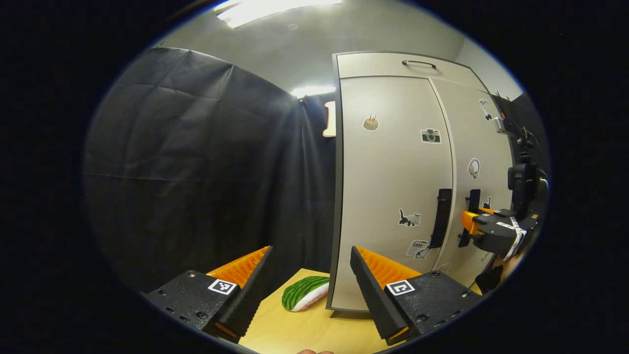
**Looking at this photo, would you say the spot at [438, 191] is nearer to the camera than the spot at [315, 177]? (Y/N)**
Y.

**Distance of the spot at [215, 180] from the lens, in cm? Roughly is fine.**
54

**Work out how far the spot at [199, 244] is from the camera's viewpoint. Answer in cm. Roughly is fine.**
45

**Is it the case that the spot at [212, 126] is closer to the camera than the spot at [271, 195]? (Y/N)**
Y.

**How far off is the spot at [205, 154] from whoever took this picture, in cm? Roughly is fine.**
50

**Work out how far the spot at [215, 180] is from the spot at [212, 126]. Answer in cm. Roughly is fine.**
25

